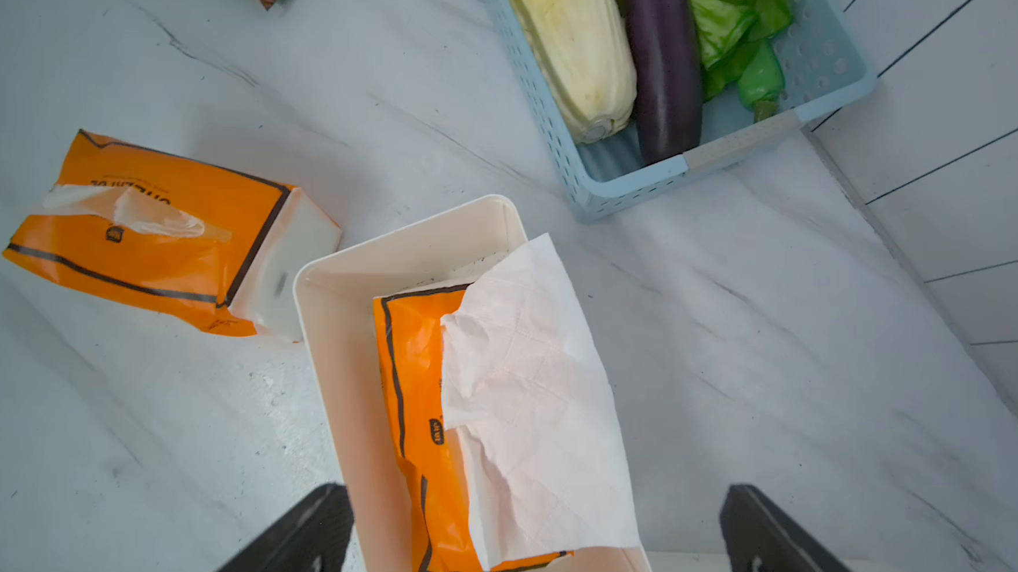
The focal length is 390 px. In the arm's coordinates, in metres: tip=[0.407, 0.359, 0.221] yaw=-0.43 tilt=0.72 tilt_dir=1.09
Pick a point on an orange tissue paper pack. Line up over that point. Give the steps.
Orange tissue paper pack: at (417, 406)
Spot straight below the gripper: (529, 447)
Offset right in the image ≈ -0.062 m
Offset up in the image ≈ 0.017 m
Image right, in the arm's axes = (cos(yaw), sin(yaw)) = (cos(-0.43), sin(-0.43)) = (0.909, -0.417)
Image up, in the arm's axes = (-sin(yaw), cos(yaw)) = (0.417, 0.909)
Move = offset right · image right + offset up · image up = -0.062 · (0.909, -0.417) + 0.017 · (0.417, 0.909) = (-0.049, 0.041) m
New position = tip + move = (0.407, 0.359) + (-0.049, 0.041) = (0.358, 0.400) m
Distance to move = √((-0.049)² + 0.041²) = 0.064 m
Lined up before moving (within 0.02 m)? 0.064 ≥ 0.02, so no
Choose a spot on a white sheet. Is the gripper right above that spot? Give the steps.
White sheet: at (531, 394)
Spot straight below the gripper: (529, 447)
Offset right in the image ≈ 0.000 m
Offset up in the image ≈ 0.023 m
Image right, in the arm's axes = (cos(yaw), sin(yaw)) = (cos(-0.43), sin(-0.43)) = (0.909, -0.417)
Image up, in the arm's axes = (-sin(yaw), cos(yaw)) = (0.417, 0.909)
Move = offset right · image right + offset up · image up = 0.000 · (0.909, -0.417) + 0.023 · (0.417, 0.909) = (0.010, 0.021) m
New position = tip + move = (0.407, 0.359) + (0.010, 0.021) = (0.417, 0.380) m
Distance to move = √(0.010² + 0.021²) = 0.023 m
Lined up (within 0.02 m)? 0.023 ≥ 0.02, so no
